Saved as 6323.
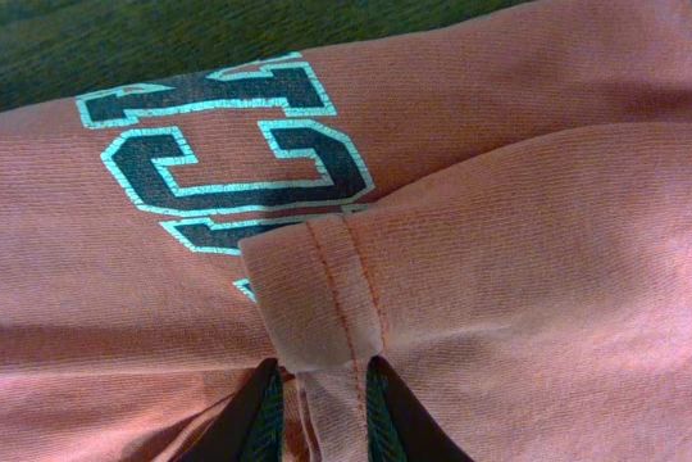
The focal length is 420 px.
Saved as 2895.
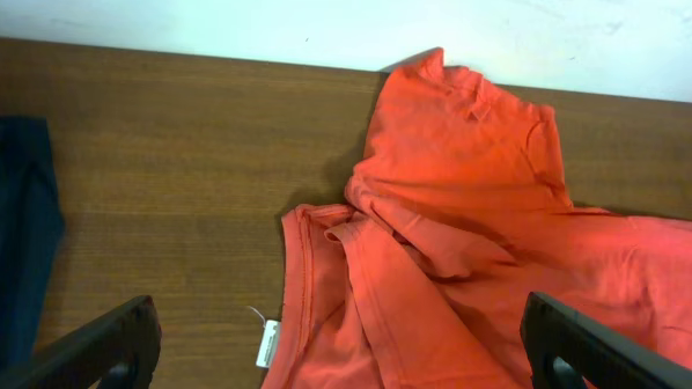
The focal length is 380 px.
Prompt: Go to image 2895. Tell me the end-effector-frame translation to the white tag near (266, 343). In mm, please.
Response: For the jaws to reach the white tag near (266, 343), they need to travel 56 mm to the left, 154 mm down and 122 mm forward.

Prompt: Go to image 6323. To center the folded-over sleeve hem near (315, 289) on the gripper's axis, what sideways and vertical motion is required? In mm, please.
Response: In the wrist camera view, aligning the jaws with the folded-over sleeve hem near (315, 289) takes a move of 2 mm to the left and 26 mm up.

